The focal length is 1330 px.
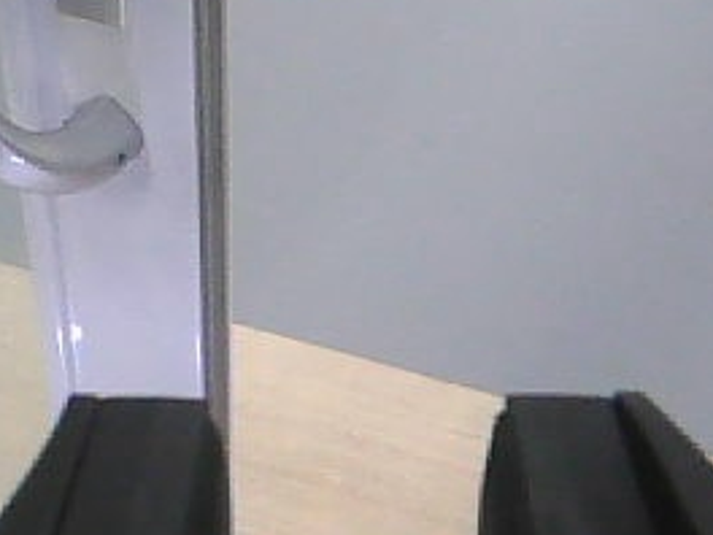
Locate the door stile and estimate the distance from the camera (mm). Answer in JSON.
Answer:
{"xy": [133, 68], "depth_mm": 478}

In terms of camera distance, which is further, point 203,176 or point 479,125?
point 479,125

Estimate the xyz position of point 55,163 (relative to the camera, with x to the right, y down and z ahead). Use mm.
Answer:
(-107, -37, 472)

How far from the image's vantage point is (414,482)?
4.438 feet

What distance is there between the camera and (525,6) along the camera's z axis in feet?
6.84

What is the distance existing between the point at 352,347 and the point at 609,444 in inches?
55.02

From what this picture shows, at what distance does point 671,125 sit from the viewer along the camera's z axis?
1868 millimetres

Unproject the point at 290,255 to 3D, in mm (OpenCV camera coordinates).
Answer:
(-80, -15, 1612)

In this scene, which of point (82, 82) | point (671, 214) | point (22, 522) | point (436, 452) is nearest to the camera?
point (22, 522)

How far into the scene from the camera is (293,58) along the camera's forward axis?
1927mm

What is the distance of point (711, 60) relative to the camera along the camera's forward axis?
199.6cm

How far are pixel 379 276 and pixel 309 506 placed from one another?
35.7cm

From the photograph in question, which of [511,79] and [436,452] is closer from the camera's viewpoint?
[436,452]

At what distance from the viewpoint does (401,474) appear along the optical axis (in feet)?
4.47

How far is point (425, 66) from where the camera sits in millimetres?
1938

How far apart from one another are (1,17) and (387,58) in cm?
151.8

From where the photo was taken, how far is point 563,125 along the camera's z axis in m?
1.85

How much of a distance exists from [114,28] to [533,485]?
383mm
